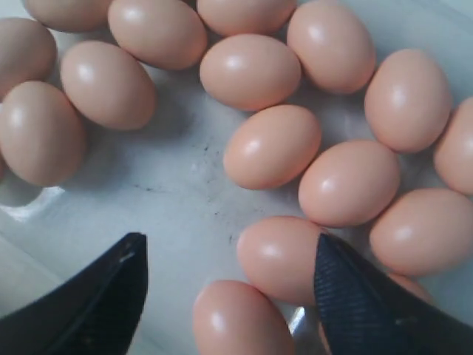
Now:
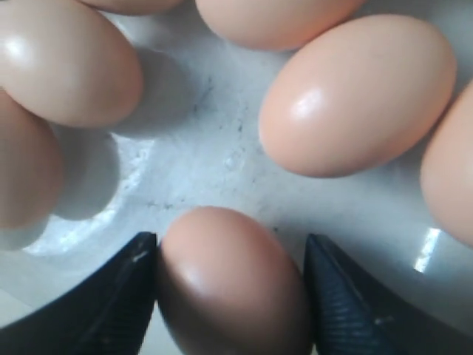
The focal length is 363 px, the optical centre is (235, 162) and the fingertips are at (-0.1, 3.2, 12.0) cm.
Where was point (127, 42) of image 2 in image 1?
[152, 82]
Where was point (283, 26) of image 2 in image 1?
[247, 99]
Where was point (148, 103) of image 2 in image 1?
[151, 121]
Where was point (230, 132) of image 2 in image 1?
[199, 150]
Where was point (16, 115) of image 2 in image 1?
[69, 111]
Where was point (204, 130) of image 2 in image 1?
[183, 145]
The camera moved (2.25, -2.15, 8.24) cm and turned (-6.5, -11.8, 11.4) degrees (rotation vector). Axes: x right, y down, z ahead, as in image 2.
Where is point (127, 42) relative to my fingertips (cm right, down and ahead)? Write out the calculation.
In image 1: (152, 82)
Lens distortion: small
With the camera's turn undone = (152, 82) rotated by (6.5, 11.8, -11.4) degrees = (208, 52)
Parallax in x = 208 - 127 = 81 px
Pixels from centre = 208 - 235 = -27 px
Depth = (focal length × move right - pixels from centre × move ahead) / parallax = (363 × 2.25 - (-27) × 8.24) / 81 = (816.75 - (-222.48)) / 81 = 1039.23 / 81 = 12.8 cm
Right of the camera = (x - centre x) × depth / focal length = (127 - 235) × 12.8 / 363 = -3.8 cm
Down from the camera = (y - centre y) × depth / focal length = (42 - 162) × 12.8 / 363 = -4.2 cm
From the fingertips = (right, down, depth) - fingertips = (-3.8, -4.2, 12.8) - (-0.1, 3.2, 12.0) = (-3.7, -7.4, 0.8) cm
Is that point where the fingertips would close? no
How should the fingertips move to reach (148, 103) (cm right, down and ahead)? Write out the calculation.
In image 1: (151, 121)
Lens distortion: small
With the camera's turn undone = (151, 121) rotated by (6.5, 11.8, -11.4) degrees = (216, 90)
Parallax in x = 216 - 148 = 68 px
Pixels from centre = 216 - 235 = -19 px
Depth = (focal length × move right - pixels from centre × move ahead) / parallax = (363 × 2.25 - (-19) × 8.24) / 68 = (816.75 - (-156.56)) / 68 = 973.31 / 68 = 14.3 cm
Right of the camera = (x - centre x) × depth / focal length = (148 - 235) × 14.3 / 363 = -3.4 cm
Down from the camera = (y - centre y) × depth / focal length = (103 - 162) × 14.3 / 363 = -2.3 cm
From the fingertips = (right, down, depth) - fingertips = (-3.4, -2.3, 14.3) - (-0.1, 3.2, 12.0) = (-3.3, -5.5, 2.3) cm
Is that point where the fingertips would close? no
